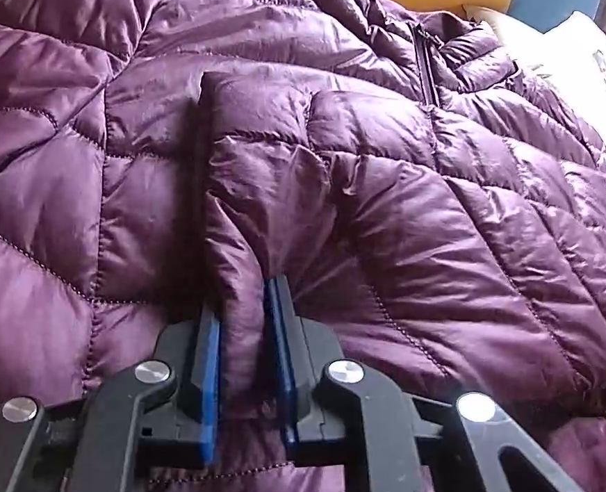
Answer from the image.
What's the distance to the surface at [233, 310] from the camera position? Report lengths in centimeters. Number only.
10.5

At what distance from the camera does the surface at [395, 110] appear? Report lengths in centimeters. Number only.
16.3

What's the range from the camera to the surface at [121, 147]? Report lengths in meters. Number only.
0.126

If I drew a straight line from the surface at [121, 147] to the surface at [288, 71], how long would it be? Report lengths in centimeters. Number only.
8.3

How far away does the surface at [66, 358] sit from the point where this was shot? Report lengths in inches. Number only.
3.4

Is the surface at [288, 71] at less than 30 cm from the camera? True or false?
True.

